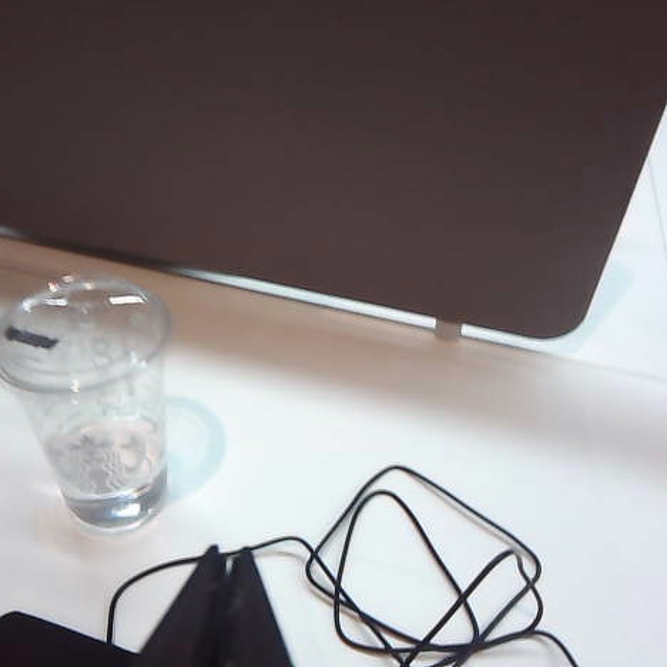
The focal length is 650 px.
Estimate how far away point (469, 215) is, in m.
0.478
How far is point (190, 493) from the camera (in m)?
0.442
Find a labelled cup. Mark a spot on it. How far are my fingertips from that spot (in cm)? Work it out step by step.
Where the fingertips would meet: at (232, 575), depth ≈ 9.6 cm
Labelled cup: at (77, 349), depth ≈ 34.0 cm
Ahead = object depth - fingertip depth = 34.0 - 9.6 = 24.4 cm
Right of the fingertips ≈ -10.4 cm
Down from the fingertips ≈ -2.3 cm
Distance = √(ahead² + right² + down²) = √(24.4² + (-10.4)² + (-2.3)²) = 26.6 cm
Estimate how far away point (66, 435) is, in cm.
34.8
